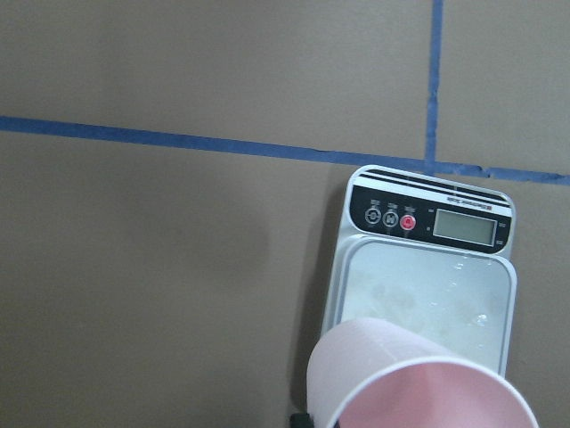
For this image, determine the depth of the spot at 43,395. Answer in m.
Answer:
about 0.286 m
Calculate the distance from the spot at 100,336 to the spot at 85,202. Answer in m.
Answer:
about 0.095 m
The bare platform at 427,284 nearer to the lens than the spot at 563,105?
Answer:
yep
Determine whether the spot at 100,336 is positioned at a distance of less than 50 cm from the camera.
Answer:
yep
